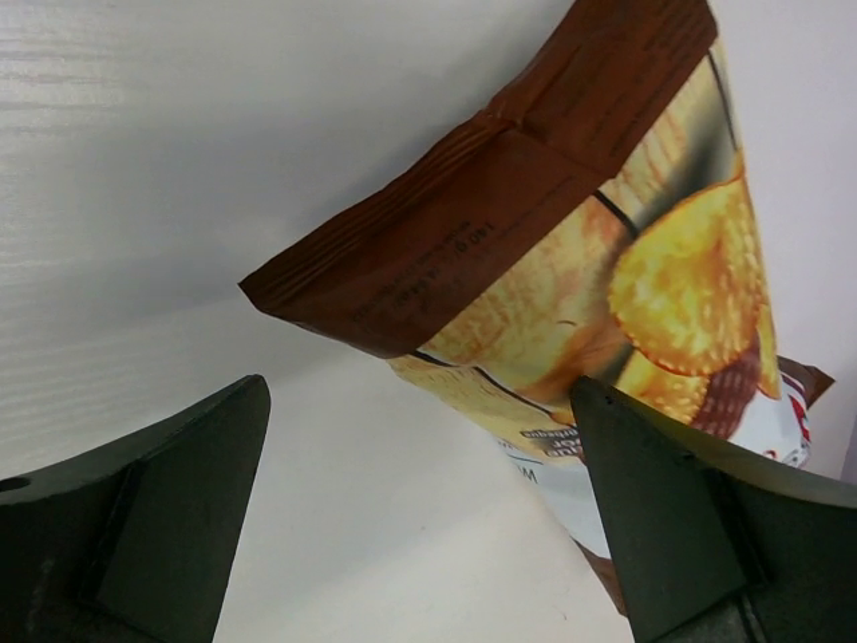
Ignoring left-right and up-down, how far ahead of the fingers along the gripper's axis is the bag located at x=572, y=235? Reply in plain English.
0.026 m forward.
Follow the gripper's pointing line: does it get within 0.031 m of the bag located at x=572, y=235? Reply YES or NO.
NO
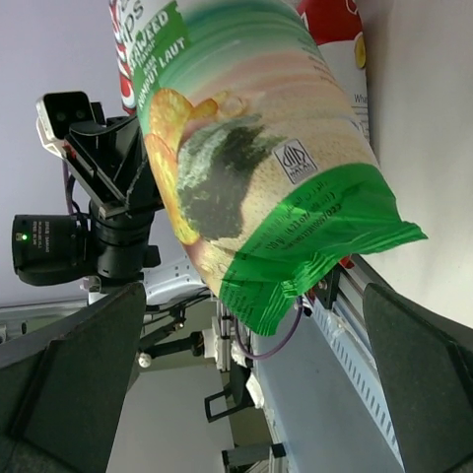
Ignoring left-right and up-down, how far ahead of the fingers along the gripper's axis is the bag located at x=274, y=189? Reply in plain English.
0.022 m forward.
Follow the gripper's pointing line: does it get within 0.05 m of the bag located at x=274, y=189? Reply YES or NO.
YES
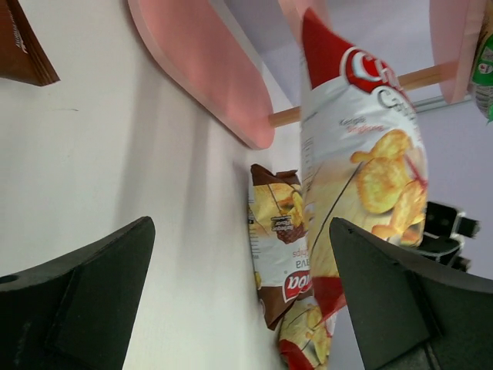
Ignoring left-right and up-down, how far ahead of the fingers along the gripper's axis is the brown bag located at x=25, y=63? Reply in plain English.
0.112 m forward.
